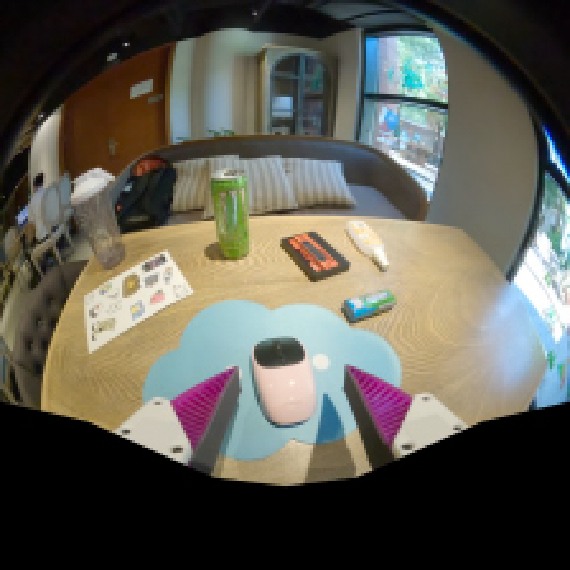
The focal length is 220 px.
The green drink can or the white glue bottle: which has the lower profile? white glue bottle
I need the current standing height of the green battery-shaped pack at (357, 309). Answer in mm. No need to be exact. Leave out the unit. 21
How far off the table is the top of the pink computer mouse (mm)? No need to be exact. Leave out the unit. 38
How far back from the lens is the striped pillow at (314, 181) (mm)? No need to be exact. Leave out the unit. 1081
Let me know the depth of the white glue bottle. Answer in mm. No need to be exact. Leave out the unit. 443
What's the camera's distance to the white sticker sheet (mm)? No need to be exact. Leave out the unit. 338
